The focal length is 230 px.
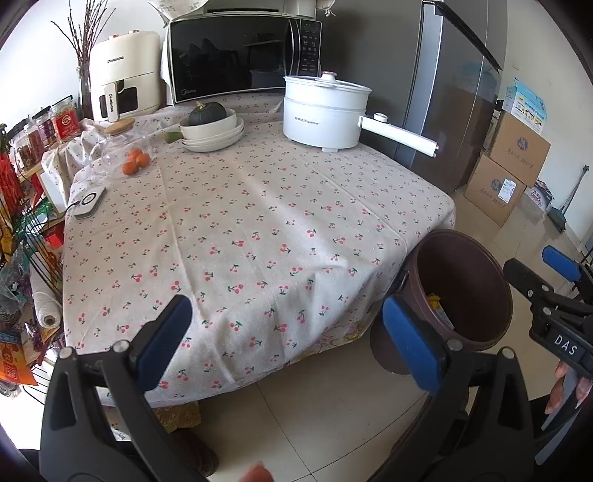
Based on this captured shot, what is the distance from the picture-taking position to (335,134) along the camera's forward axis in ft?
1.698

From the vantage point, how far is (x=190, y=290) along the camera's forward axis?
253 millimetres

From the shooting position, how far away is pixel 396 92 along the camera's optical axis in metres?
0.558

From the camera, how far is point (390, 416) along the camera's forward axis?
36.7 centimetres

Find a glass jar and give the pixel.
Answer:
(118, 148)

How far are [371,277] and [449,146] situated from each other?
0.781m

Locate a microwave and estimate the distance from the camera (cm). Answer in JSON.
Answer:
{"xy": [241, 56], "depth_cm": 48.4}

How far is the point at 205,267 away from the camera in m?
0.282

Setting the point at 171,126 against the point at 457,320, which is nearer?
the point at 457,320

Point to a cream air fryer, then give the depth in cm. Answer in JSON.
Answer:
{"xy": [124, 80], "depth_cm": 40.8}

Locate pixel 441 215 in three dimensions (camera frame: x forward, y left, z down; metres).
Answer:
(0.380, -0.308, -0.036)

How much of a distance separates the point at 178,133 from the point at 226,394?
0.628 metres

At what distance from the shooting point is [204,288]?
0.259m

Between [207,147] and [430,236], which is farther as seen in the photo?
[207,147]

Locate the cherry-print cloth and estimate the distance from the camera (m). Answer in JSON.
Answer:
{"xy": [259, 230], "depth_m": 0.338}

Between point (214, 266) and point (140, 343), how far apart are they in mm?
225

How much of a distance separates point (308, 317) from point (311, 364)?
0.293 metres

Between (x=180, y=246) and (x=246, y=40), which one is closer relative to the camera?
(x=180, y=246)

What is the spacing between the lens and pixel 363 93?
46.0 centimetres

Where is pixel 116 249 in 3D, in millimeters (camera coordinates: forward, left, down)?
(288, 271, 25)

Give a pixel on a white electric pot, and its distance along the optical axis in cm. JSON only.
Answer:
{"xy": [325, 111], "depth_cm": 47.6}

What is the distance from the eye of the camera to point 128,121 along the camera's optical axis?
393mm
